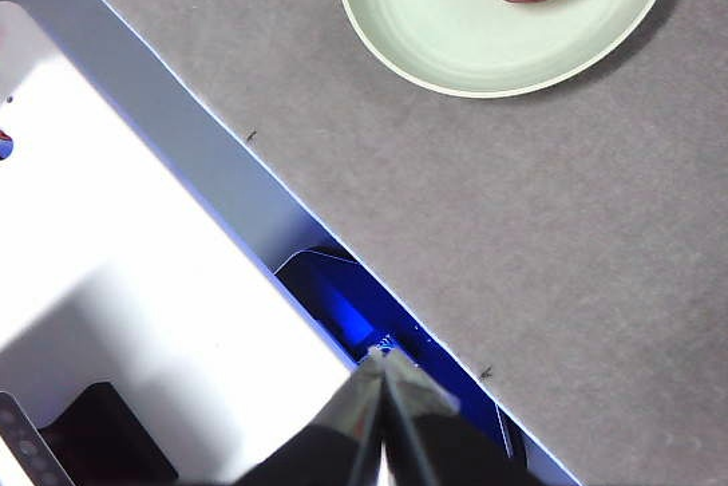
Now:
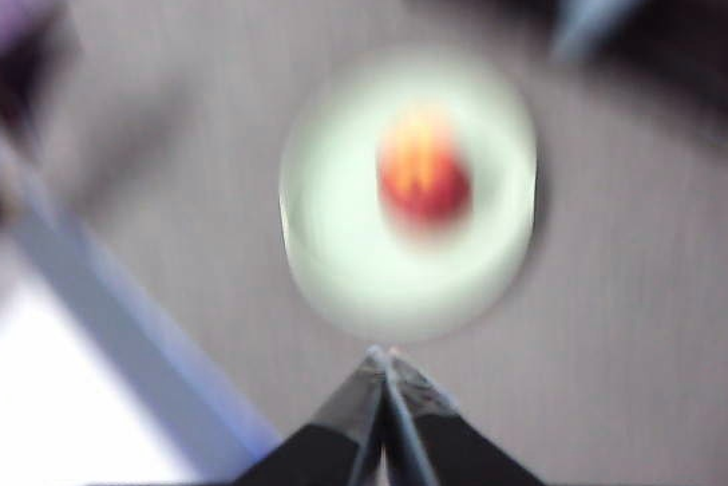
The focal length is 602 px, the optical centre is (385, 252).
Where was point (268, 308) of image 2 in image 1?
[321, 97]
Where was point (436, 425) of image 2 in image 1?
on the gripper
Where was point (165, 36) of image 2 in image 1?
out of view
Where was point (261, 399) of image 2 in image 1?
[317, 202]
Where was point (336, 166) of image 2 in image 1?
out of view
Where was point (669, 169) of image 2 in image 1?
out of view
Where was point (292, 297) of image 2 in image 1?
[350, 85]
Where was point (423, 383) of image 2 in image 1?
on the gripper
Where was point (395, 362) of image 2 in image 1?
on the gripper
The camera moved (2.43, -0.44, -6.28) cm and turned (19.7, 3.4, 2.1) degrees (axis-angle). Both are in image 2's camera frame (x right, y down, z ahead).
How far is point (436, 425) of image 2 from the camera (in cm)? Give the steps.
Match in image 1: it moves with the camera, so can't triangulate
Depth by eye ≈ 9.7 cm
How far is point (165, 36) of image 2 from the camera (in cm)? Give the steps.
Match in image 1: out of view, so can't triangulate
Depth by eye ≈ 63.0 cm
